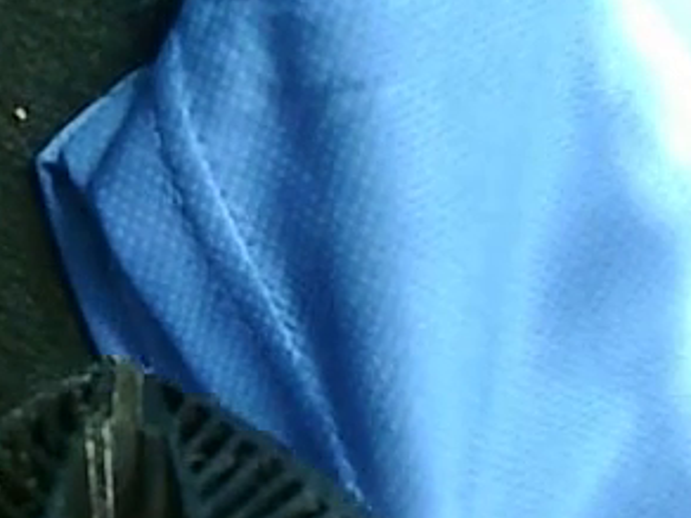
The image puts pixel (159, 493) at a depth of 11.7 cm.
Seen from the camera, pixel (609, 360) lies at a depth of 15.9 cm.
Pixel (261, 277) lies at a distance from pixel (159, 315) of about 1.4 cm.
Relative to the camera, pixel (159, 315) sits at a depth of 14.0 cm.
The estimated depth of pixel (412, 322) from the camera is 14.1 cm.
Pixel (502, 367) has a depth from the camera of 14.8 cm.
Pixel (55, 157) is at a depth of 13.7 cm.
